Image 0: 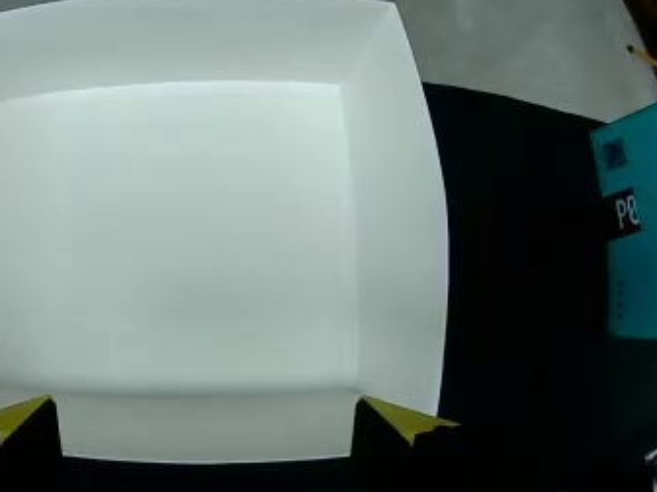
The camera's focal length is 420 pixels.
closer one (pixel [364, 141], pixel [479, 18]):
pixel [364, 141]
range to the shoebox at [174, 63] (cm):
32.4
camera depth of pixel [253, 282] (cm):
36.0
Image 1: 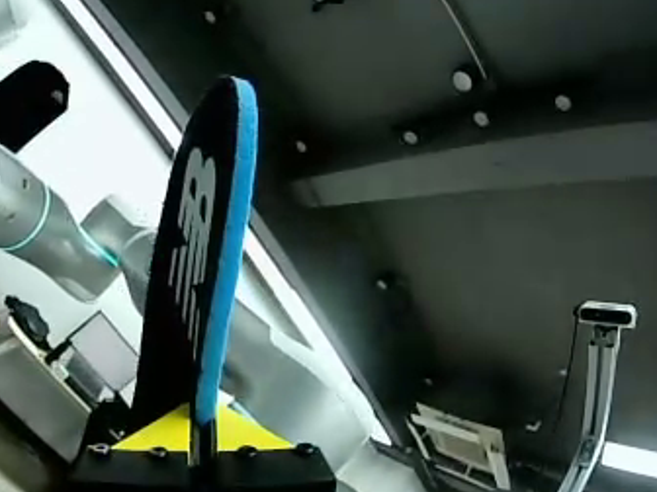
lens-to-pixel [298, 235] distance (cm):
346.6
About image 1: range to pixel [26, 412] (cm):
239.0
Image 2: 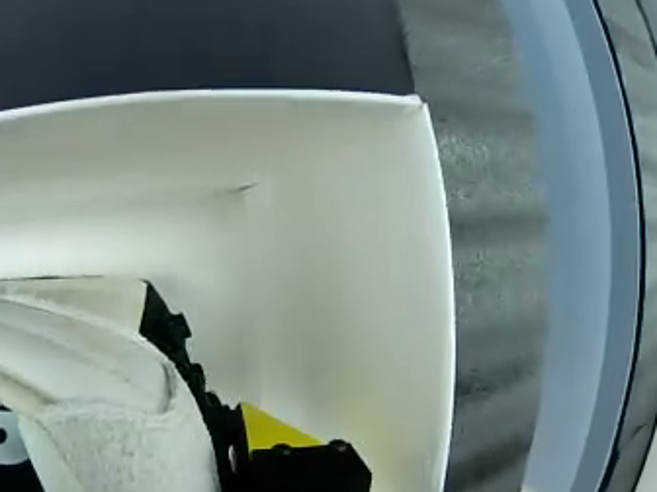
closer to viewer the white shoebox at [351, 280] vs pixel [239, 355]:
white shoebox at [351, 280]
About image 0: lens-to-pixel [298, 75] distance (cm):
37.7
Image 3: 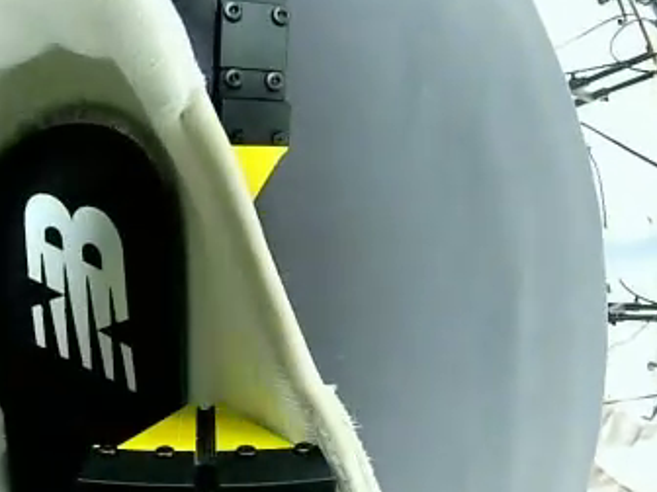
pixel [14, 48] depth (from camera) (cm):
4.8
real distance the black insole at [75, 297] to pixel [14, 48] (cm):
7.0
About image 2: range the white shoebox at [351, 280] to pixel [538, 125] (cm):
28.5
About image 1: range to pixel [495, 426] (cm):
309.0
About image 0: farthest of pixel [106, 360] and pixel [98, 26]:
pixel [106, 360]
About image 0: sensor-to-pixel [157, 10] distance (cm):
24.3
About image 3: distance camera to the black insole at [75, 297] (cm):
9.5
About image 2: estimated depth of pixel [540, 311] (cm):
30.4
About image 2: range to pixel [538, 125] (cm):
30.5
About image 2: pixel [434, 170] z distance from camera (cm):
7.1
